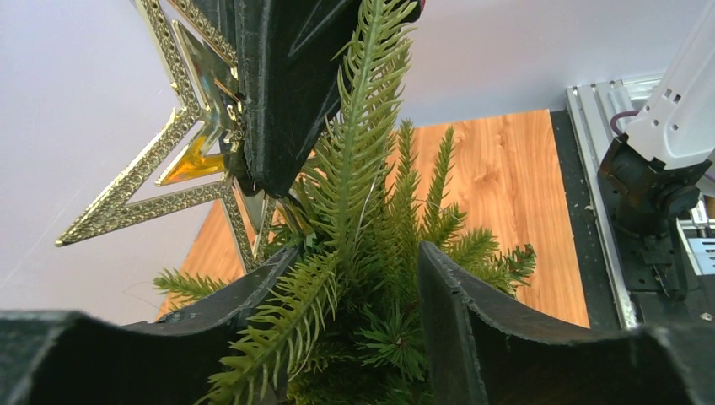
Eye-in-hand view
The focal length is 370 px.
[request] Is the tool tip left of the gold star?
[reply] No
